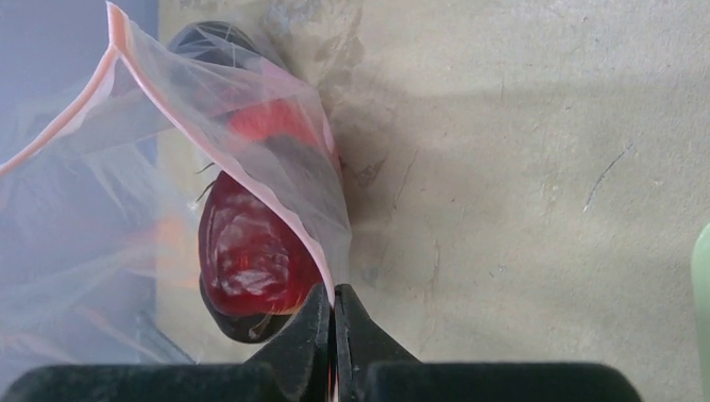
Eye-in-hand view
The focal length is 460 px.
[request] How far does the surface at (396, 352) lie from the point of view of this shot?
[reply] approx. 0.089 meters
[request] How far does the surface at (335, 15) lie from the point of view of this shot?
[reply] approx. 0.326 meters
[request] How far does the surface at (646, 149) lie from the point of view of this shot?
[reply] approx. 0.206 meters
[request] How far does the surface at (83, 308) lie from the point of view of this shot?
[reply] approx. 0.545 meters
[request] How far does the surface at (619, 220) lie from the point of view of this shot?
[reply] approx. 0.214 meters
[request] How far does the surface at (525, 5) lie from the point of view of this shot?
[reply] approx. 0.238 meters
